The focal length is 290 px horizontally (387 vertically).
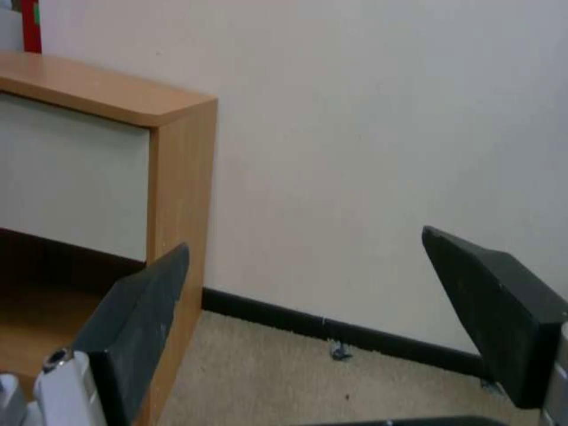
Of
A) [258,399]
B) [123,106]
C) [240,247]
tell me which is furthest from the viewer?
[240,247]

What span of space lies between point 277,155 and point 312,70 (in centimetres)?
17.4

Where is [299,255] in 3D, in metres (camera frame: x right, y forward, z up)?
(0.040, 0.807, -0.085)

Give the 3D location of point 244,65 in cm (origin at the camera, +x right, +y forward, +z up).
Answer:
(-9.5, 67.9, 26.4)

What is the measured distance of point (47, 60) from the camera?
591 mm

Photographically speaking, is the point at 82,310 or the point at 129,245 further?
the point at 82,310

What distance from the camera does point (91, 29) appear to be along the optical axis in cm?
66.0

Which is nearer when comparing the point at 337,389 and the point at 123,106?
the point at 123,106

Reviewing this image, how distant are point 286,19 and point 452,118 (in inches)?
17.31

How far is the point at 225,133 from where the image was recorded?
72.1cm

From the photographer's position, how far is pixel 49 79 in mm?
420

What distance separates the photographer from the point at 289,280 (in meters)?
0.828

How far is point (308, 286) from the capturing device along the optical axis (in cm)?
83.2

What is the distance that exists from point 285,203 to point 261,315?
0.259 metres

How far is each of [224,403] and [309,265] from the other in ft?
1.133

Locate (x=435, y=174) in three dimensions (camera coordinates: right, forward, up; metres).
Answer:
(0.389, 0.740, 0.077)

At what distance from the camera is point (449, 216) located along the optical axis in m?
0.768

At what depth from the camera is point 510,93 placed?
685 mm

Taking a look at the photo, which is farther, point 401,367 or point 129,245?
point 401,367

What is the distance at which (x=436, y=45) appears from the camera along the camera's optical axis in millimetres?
662

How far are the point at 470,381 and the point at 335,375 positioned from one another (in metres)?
0.415

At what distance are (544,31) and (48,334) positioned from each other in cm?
117.4

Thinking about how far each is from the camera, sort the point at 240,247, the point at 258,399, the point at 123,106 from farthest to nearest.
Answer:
the point at 240,247
the point at 258,399
the point at 123,106
